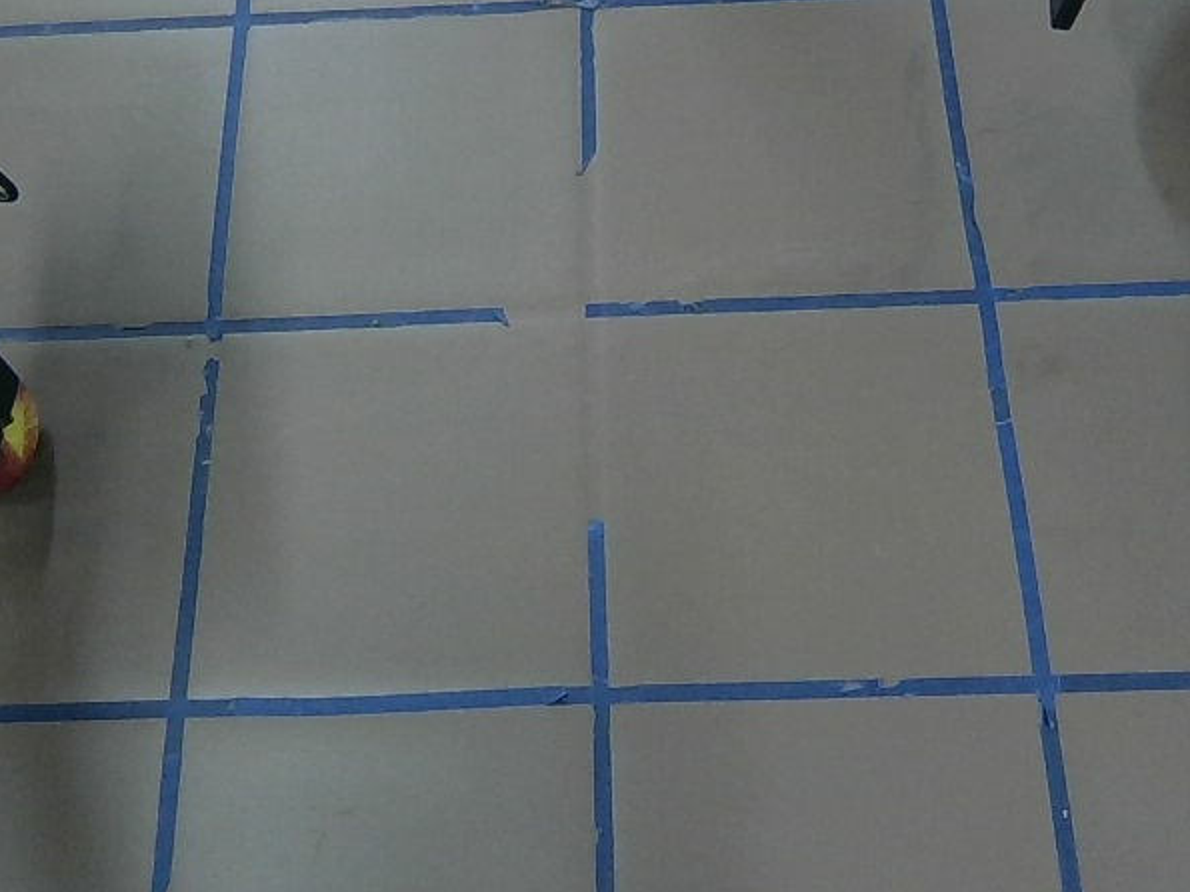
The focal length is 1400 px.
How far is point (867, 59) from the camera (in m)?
0.949
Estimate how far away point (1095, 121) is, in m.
0.917
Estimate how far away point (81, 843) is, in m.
0.768
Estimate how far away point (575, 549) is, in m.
0.823
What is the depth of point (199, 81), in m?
0.976
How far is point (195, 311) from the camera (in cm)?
90.1
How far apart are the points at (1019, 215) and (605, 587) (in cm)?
36.0
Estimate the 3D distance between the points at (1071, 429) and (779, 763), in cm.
26.6
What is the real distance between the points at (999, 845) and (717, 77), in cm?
50.8
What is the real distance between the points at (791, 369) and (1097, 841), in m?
0.310
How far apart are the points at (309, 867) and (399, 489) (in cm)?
21.6
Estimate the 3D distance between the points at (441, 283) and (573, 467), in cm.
15.3
